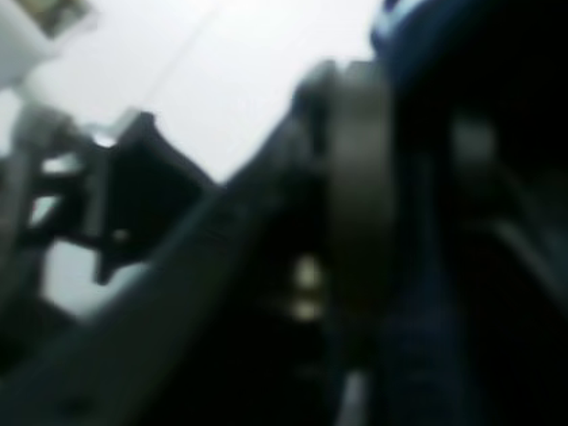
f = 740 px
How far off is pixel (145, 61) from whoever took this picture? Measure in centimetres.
38.6 cm
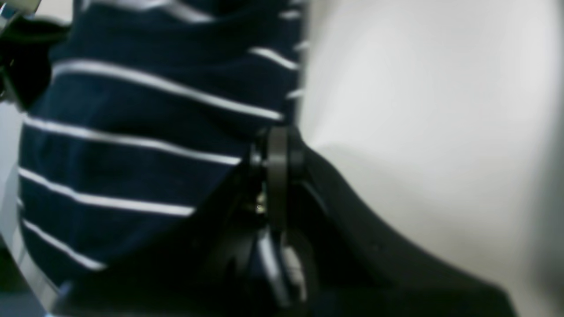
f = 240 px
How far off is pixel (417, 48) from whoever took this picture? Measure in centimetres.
11.0 cm
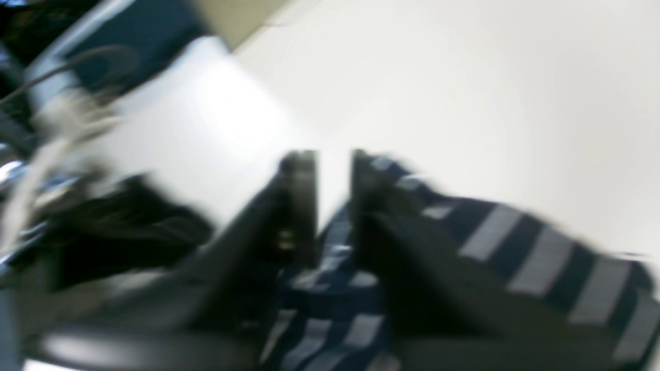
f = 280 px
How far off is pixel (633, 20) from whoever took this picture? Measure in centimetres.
29.5 cm
